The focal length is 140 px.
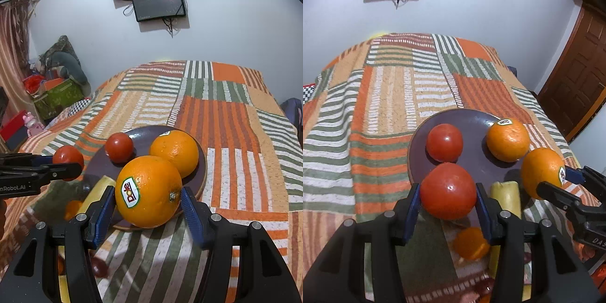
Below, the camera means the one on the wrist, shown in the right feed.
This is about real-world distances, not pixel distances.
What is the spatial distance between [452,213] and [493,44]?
1.525m

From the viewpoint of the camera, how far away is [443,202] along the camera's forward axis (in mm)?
94

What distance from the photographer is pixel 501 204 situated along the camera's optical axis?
0.130m

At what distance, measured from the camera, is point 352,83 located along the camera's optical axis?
0.207 m

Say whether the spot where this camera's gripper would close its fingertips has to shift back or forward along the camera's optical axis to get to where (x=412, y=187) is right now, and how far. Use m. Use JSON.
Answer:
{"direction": "back", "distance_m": 0.025}

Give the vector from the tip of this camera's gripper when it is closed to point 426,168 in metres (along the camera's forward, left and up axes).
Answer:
(0.049, 0.030, 0.012)

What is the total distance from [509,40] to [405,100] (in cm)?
148.9

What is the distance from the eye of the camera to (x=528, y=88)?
1.803 m

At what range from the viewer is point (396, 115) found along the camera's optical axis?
223 millimetres

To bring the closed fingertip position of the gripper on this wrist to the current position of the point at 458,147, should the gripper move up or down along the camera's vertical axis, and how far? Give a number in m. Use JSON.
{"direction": "up", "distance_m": 0.039}

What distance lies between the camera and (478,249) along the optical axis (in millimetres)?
111

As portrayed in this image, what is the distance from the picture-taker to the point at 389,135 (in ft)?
0.659

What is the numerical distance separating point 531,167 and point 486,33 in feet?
4.566

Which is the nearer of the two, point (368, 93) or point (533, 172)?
point (533, 172)

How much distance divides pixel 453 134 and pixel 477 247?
0.129 metres

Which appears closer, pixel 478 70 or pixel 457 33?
pixel 478 70

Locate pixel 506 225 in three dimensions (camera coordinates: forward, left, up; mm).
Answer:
(68, -29, -41)

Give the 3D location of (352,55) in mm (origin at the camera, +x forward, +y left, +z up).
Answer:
(247, 272, 261)

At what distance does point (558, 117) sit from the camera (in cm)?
155.3

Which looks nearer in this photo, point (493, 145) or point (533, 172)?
point (533, 172)

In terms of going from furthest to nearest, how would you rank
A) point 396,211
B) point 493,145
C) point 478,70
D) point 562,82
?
point 562,82, point 478,70, point 493,145, point 396,211

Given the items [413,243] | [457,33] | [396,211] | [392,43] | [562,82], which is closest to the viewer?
[396,211]

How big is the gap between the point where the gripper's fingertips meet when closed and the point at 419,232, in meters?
0.065

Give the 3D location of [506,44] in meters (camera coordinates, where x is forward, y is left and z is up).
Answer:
(1.099, -0.559, 1.104)

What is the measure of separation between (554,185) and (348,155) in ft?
0.822

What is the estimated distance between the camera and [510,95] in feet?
1.213

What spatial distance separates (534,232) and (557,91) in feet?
7.145
